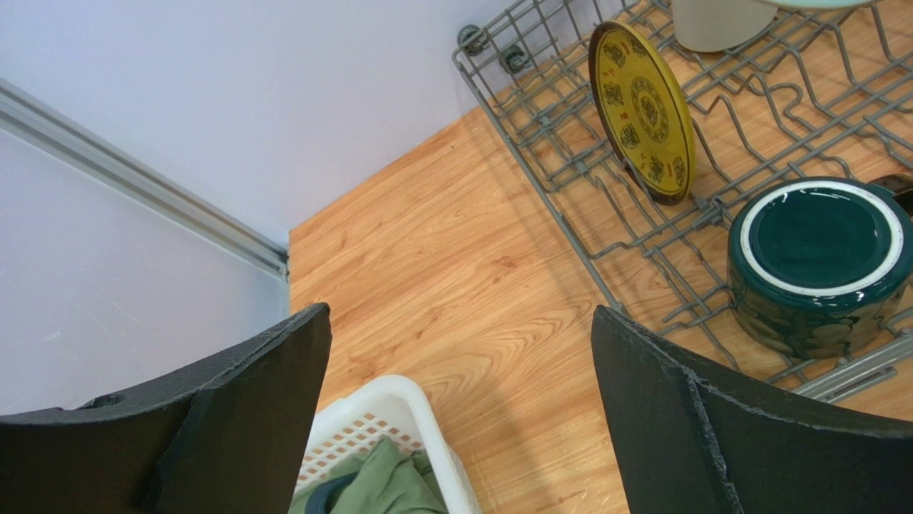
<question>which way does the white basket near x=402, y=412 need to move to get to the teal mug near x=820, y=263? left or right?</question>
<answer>right</answer>
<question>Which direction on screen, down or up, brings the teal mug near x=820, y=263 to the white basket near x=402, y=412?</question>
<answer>down</answer>
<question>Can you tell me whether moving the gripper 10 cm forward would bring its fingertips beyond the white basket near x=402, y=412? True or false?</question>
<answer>true</answer>
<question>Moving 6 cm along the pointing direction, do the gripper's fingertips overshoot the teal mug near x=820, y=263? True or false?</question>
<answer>false</answer>
